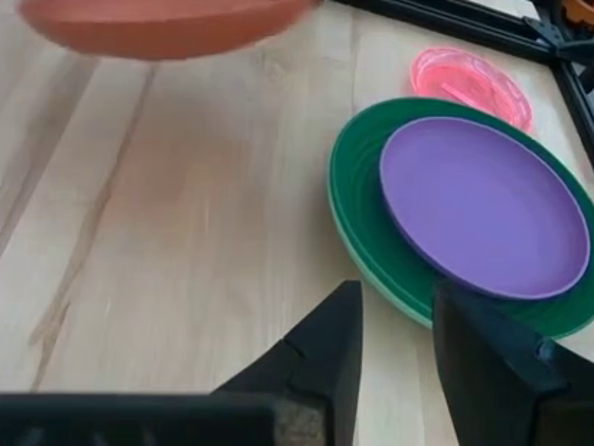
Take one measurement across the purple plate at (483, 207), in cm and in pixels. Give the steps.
Real size ≈ 18.8 cm
Edges: (390, 139), (577, 280)
Apparent size = √((577 − 390)² + (280 − 139)²) = 234 px
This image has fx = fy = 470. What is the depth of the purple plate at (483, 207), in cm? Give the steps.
Distance = focal length × real size / apparent size = 470 × 18.8 / 234 = 37.8 cm
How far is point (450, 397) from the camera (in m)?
0.092
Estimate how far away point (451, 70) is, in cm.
56.0
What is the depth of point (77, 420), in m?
0.035
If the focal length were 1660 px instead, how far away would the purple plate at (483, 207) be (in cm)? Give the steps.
Distance = focal length × real size / apparent size = 1660 × 18.8 / 234 = 133.4 cm
